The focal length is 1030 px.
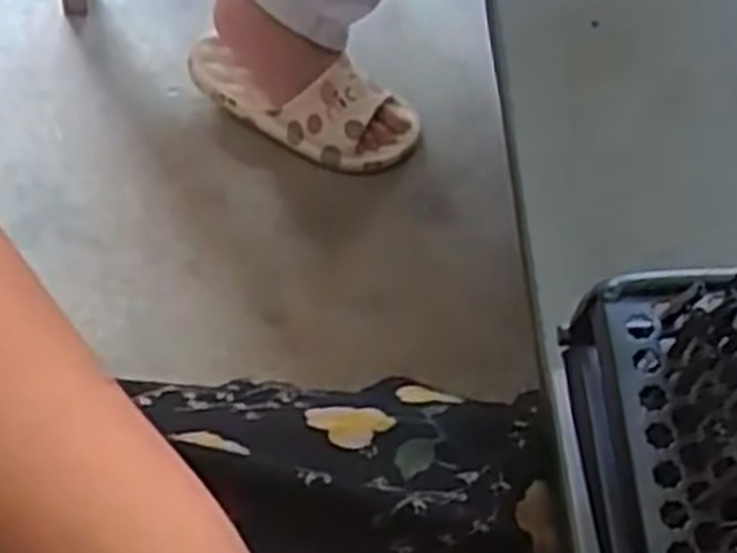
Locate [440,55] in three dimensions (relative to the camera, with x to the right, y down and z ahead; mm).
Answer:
(83, -248, 1182)

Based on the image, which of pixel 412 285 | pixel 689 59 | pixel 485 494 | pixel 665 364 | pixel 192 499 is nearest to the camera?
pixel 192 499

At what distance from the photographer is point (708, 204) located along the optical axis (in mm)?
448

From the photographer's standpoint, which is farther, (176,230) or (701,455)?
(176,230)

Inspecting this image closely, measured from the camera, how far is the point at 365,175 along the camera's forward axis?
104.7cm

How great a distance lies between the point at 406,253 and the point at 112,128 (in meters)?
0.319

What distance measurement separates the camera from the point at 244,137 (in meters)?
1.054

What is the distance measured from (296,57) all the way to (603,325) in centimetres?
72.9

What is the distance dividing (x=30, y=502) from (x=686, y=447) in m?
0.184

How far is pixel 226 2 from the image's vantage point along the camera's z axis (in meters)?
1.036

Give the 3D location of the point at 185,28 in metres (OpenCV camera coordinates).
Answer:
(-0.201, -0.272, 1.167)

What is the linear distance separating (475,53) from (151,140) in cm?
38.0

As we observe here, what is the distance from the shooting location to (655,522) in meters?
0.284

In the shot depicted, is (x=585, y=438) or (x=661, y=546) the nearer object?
(x=661, y=546)

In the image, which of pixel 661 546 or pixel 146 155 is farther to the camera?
pixel 146 155

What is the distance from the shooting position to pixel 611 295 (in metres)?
0.322

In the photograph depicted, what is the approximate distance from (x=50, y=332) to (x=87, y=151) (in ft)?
2.496

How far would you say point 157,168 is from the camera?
103.6 centimetres

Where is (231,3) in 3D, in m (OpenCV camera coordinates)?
(-0.133, -0.265, 1.032)

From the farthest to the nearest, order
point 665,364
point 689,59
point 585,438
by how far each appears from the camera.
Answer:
point 689,59
point 585,438
point 665,364

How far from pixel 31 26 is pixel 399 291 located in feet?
1.648

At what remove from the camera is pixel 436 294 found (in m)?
0.961

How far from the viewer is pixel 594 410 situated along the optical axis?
0.346 metres
